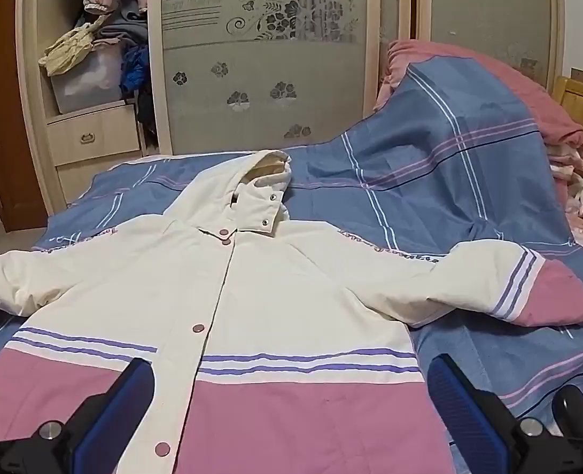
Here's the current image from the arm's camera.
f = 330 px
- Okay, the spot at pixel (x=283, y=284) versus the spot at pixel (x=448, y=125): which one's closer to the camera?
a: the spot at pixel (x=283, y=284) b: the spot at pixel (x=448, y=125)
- a: the spot at pixel (x=283, y=284)
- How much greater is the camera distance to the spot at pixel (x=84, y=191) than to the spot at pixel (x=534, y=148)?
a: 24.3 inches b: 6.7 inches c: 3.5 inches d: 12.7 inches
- a: 24.3 inches
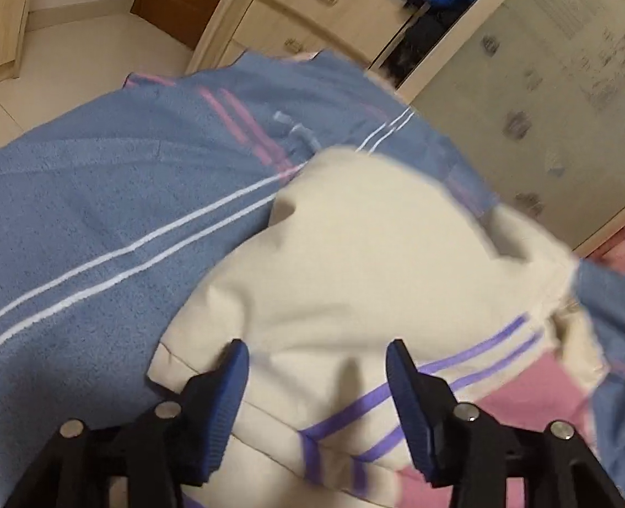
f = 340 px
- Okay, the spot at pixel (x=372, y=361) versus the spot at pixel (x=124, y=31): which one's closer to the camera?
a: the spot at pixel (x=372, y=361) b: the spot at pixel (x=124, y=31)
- a: the spot at pixel (x=372, y=361)
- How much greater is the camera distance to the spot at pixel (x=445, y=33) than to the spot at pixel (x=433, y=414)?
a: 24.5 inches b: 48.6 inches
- a: 24.5 inches
